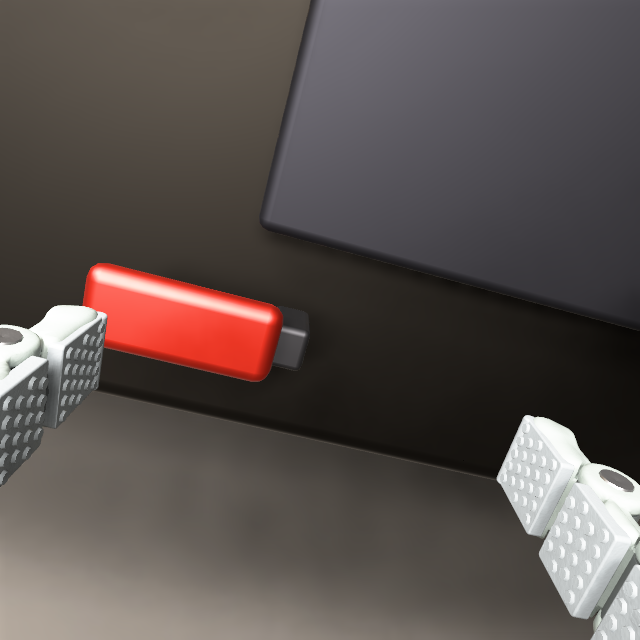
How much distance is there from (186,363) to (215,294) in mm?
32

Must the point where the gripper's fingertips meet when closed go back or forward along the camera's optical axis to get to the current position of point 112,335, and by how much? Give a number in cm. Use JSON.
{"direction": "forward", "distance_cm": 6.9}

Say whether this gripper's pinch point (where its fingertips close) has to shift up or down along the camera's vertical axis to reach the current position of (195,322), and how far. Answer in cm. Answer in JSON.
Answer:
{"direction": "up", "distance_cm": 2.1}

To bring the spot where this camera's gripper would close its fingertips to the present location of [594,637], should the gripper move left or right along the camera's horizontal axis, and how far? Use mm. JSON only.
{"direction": "right", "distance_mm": 56}

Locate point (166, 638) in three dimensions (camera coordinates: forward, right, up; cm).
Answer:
(44.5, -12.9, -26.8)

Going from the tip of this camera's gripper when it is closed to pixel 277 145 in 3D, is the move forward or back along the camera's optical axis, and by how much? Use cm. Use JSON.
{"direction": "forward", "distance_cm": 9.2}

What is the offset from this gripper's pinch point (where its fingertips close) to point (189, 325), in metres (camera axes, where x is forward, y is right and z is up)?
(0.069, -0.051, 0.020)

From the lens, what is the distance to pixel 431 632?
527 mm

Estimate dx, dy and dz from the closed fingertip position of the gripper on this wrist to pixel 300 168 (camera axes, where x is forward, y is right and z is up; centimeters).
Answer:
(9.3, -0.7, 9.1)

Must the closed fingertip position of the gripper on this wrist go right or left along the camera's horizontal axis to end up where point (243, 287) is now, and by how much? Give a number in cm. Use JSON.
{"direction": "left", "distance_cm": 3.8}

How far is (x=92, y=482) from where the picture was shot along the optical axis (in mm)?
592

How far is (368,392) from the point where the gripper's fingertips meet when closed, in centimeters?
15.5

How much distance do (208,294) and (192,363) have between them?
0.101 feet

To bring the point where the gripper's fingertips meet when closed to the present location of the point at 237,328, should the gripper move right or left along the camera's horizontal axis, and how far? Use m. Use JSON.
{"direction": "left", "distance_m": 0.032}

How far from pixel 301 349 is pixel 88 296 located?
89 mm

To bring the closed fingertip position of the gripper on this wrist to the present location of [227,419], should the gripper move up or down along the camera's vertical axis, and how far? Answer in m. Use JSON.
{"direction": "down", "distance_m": 0.035}

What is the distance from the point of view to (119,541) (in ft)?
1.73

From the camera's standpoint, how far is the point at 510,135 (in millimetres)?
239

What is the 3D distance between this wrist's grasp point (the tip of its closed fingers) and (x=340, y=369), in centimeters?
14.7

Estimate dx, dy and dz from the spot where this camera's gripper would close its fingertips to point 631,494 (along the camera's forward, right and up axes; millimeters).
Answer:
(-29, 72, -17)
